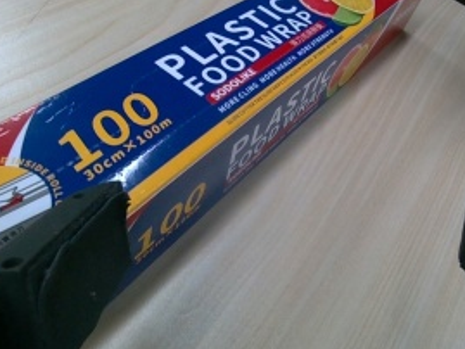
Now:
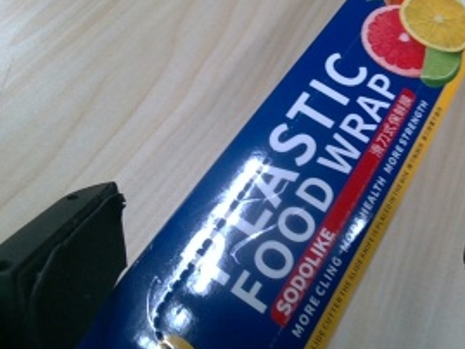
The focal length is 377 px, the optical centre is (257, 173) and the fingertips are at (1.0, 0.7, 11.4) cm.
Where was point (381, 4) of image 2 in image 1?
out of view
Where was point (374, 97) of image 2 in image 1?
[298, 20]
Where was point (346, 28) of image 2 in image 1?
out of view
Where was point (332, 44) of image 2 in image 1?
out of view
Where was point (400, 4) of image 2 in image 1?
out of view
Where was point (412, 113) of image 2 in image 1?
[322, 32]
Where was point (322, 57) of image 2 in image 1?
out of view
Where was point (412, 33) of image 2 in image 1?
out of view
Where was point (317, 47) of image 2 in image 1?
out of view
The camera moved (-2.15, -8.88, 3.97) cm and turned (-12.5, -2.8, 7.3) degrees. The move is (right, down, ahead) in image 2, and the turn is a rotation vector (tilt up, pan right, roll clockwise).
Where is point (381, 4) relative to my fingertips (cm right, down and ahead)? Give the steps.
In image 1: out of view, so can't triangulate
Depth ≈ 13.7 cm
Right of the camera = (x − centre x) × depth ÷ focal length = (381 − 257) × 13.7 ÷ 377 = 4.5 cm
Down from the camera = (y − centre y) × depth ÷ focal length = (4 − 173) × 13.7 ÷ 377 = -6.1 cm
From the fingertips = (right, down, depth) − fingertips = (4.5, -6.1, 13.7) − (1.0, 0.7, 11.4) = (3.5, -6.8, 2.3) cm
Would closing now pinch that exact spot? no
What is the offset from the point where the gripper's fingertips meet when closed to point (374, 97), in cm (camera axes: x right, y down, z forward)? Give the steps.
In image 1: (298, 20)
Lens distortion: small
Without the rotation = (298, 20) rotated by (12.5, 2.8, -7.3) degrees = (295, -94)
Parallax in y = -94 − 97 = -191 px
Pixels from centre = -94 − 173 = -267 px
Depth = (focal length × move down − pixels from centre × move ahead) ÷ parallax = (377 × (-8.88) − (-267) × 3.97) ÷ (-191) = (-3347.76 − (-1059.99)) ÷ (-191) = -2287.77 ÷ (-191) = 12.0 cm
Right of the camera = (x − centre x) × depth ÷ focal length = (374 − 257) × 12.0 ÷ 377 = 3.7 cm
Down from the camera = (y − centre y) × depth ÷ focal length = (97 − 173) × 12.0 ÷ 377 = -2.4 cm
From the fingertips = (right, down, depth) − fingertips = (3.7, -2.4, 12.0) − (1.0, 0.7, 11.4) = (2.7, -3.1, 0.6) cm
Would closing now pinch that exact spot? no
